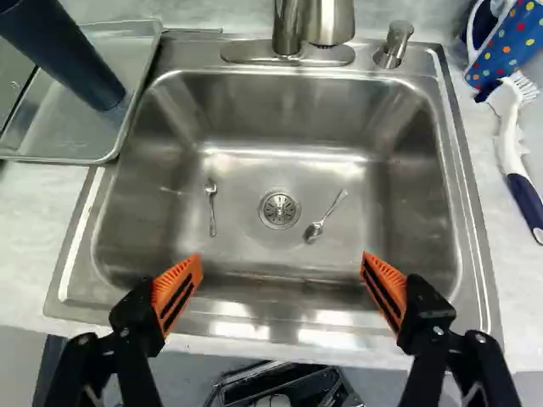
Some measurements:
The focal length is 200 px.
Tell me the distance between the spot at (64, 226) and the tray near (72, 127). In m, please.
Estimated: 0.188 meters.
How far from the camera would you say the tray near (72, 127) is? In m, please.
0.361 meters from the camera.
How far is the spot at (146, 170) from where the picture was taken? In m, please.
0.402 meters or so.
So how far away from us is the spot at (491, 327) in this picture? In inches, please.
10.0 inches, roughly.
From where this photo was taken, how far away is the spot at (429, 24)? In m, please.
0.388 meters, roughly.
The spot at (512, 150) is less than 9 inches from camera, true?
no
